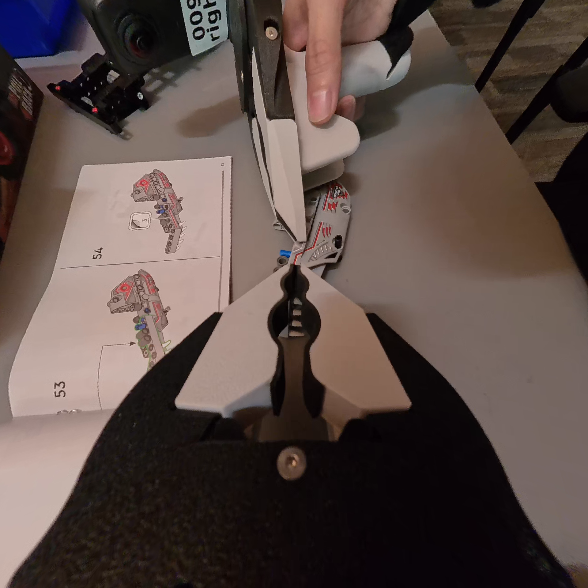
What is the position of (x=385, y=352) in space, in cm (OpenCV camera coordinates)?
(3.0, 1.9, 8.1)

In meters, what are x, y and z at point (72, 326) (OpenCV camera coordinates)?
(-0.144, 0.021, 0.161)

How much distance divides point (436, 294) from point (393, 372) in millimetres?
124

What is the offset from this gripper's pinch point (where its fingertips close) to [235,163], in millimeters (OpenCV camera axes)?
(-51, -99, 62)

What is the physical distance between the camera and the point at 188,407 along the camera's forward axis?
0.211 ft

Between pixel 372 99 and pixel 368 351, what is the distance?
0.886 feet

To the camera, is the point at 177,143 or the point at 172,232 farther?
the point at 177,143

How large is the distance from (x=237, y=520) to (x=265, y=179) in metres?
0.175

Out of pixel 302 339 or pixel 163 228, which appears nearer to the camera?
pixel 302 339

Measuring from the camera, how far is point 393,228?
192 mm

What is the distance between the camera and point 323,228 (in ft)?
0.552

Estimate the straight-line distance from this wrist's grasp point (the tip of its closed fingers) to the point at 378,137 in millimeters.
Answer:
166

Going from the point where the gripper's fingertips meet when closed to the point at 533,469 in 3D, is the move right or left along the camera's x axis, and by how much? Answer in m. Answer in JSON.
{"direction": "right", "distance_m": 0.134}

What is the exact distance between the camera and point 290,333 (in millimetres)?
161

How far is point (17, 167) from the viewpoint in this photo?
20.5 cm

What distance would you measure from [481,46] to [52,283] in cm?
236.9

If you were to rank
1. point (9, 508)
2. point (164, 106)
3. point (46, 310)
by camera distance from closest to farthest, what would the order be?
point (9, 508) < point (46, 310) < point (164, 106)

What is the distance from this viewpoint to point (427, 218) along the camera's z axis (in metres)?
0.196

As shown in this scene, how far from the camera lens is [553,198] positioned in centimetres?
20.6

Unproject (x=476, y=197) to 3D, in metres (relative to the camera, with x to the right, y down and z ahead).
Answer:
(0.150, -0.079, 0.203)

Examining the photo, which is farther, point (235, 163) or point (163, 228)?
point (235, 163)

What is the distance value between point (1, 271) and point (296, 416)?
0.234 m

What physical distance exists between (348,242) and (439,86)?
20.9 cm

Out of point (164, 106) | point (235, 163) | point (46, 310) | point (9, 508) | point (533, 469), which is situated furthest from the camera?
point (164, 106)

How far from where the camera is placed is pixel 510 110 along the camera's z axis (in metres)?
1.287

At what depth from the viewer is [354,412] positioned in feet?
0.211

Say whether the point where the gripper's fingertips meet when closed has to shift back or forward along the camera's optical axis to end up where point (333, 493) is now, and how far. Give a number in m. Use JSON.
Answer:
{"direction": "back", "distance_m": 0.107}
